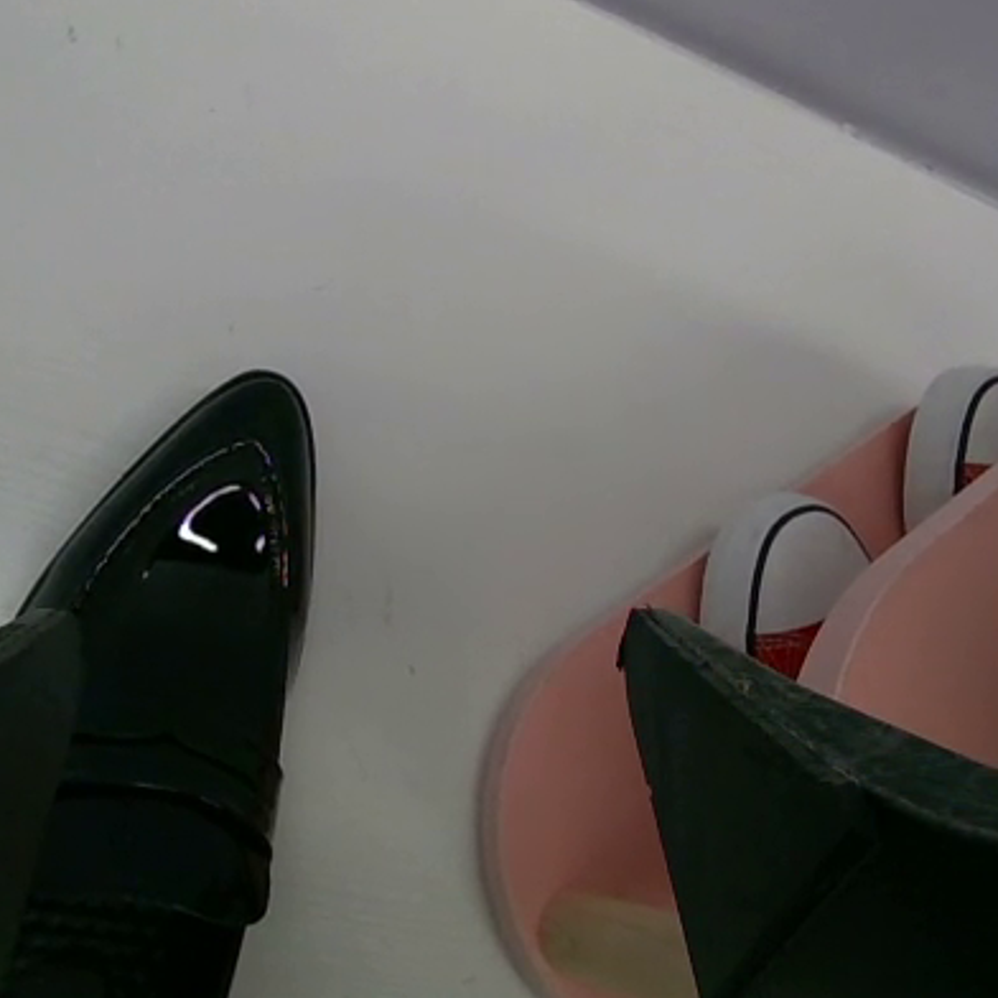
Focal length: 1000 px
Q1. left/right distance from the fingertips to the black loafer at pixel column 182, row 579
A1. 0.060m to the left

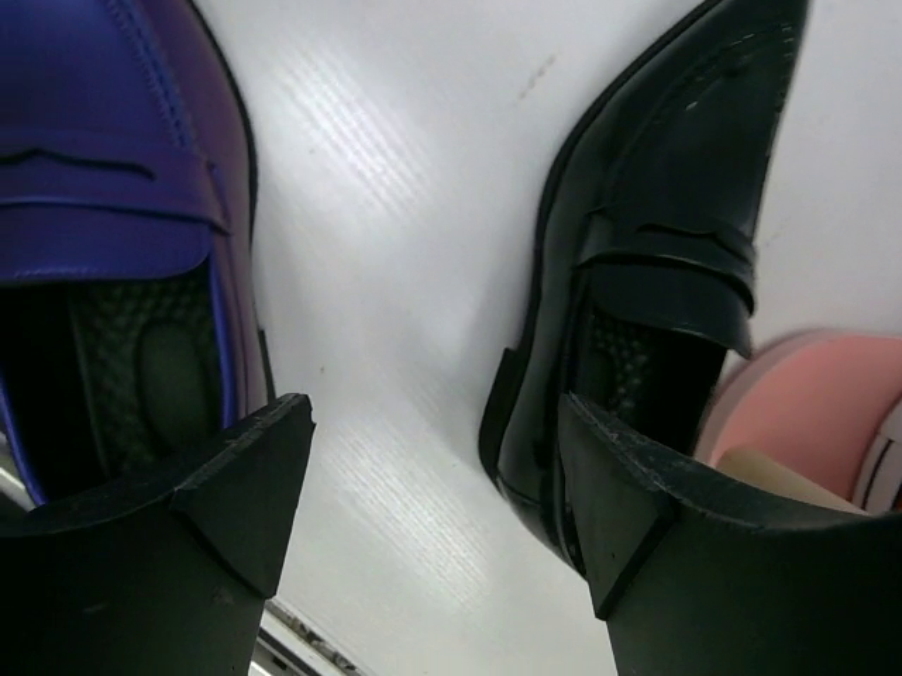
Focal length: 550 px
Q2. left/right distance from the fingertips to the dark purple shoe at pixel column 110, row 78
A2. 0.117m to the left

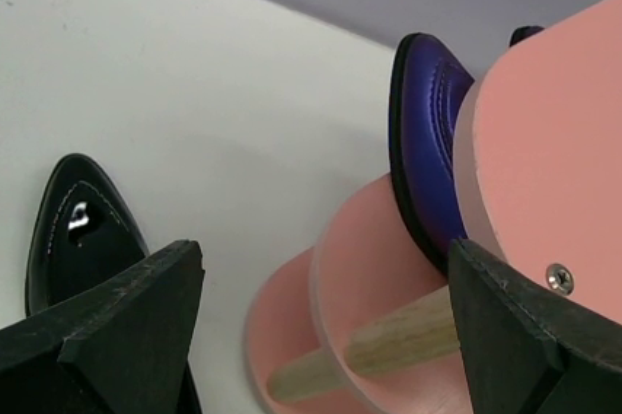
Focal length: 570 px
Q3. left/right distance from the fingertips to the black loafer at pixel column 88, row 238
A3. 0.199m to the left

